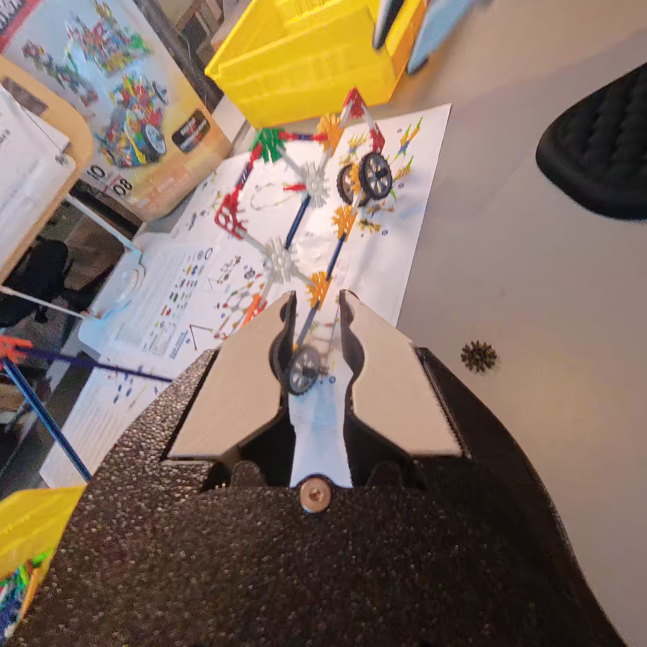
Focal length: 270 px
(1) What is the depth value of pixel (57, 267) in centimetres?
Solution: 153.3 cm.
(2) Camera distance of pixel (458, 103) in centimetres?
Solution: 30.9 cm.
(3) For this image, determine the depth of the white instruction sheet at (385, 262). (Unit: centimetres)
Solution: 27.1 cm.
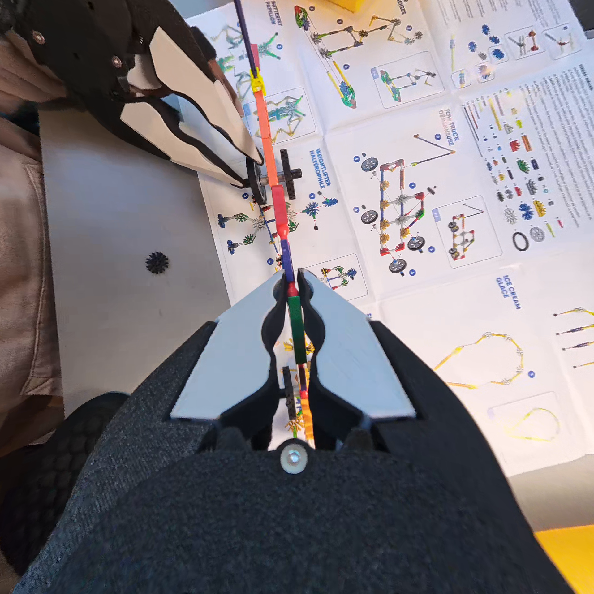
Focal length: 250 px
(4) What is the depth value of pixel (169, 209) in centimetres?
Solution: 27.3 cm.
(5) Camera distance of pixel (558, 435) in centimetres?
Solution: 23.2 cm.
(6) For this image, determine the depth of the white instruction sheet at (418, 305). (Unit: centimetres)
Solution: 25.0 cm.
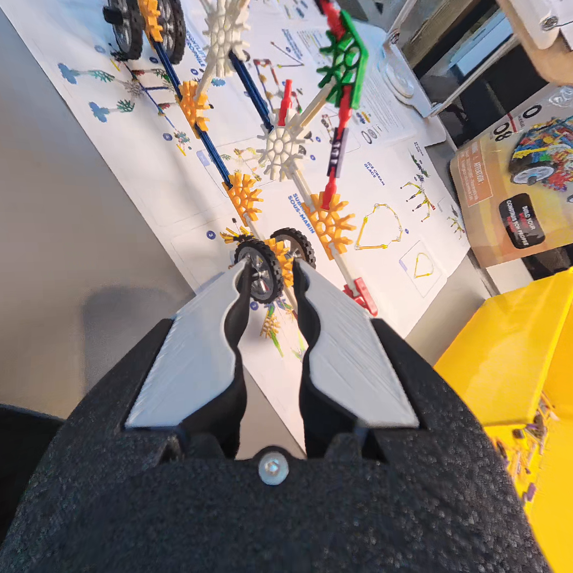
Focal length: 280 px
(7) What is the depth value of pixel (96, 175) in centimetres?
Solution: 17.4 cm.
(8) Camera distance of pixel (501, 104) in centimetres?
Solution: 180.0 cm.
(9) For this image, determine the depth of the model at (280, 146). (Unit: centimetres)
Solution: 15.7 cm.
